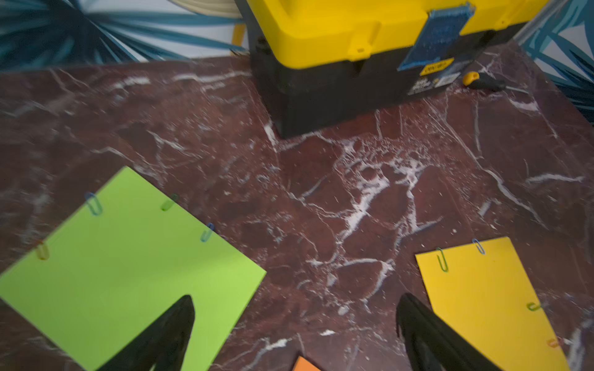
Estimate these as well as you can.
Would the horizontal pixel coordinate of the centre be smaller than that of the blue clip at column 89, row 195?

no

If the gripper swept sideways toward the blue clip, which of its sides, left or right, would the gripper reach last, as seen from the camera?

left

